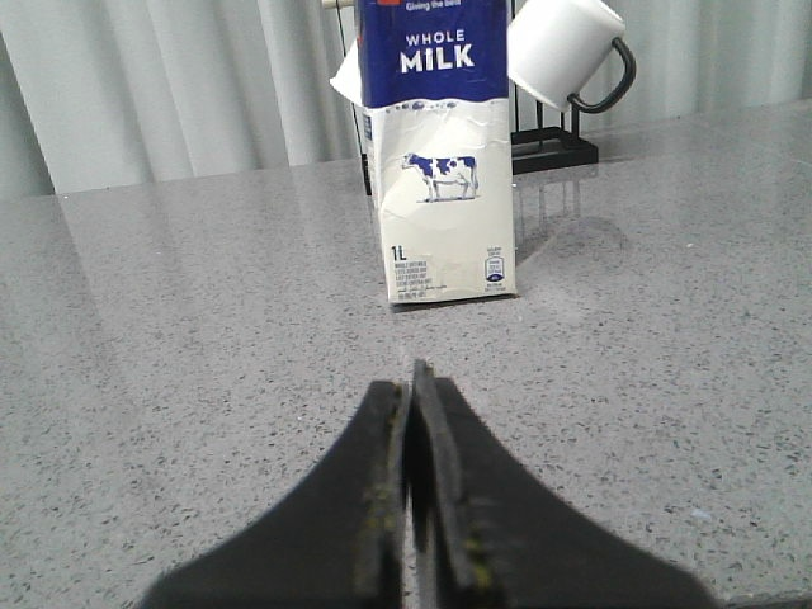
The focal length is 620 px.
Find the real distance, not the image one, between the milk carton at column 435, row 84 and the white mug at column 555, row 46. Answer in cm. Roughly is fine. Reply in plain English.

Approximately 27 centimeters.

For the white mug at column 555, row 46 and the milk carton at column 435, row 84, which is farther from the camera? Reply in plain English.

My answer is the white mug.

